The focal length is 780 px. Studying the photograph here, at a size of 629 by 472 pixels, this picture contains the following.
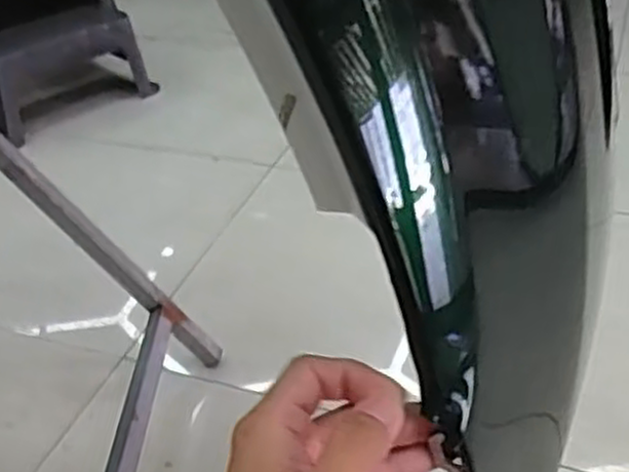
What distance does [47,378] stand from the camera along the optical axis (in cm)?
107.6

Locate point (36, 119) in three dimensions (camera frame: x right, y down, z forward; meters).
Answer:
(-0.653, -0.269, 1.825)

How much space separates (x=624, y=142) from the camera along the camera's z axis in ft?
4.89

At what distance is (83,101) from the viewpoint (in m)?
1.92

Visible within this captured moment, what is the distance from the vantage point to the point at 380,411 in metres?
0.29

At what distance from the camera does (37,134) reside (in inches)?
69.38

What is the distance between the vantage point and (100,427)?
3.450ft

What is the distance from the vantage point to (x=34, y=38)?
168.1 centimetres

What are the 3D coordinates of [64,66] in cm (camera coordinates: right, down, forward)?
(-57.4, -38.3, 179.6)

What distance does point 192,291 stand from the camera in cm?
124.3

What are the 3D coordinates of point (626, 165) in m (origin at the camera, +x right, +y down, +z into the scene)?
(0.525, -0.113, 1.402)

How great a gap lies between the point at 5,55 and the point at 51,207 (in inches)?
31.12

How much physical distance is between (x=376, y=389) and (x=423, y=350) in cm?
2.4

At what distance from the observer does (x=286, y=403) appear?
0.29 meters
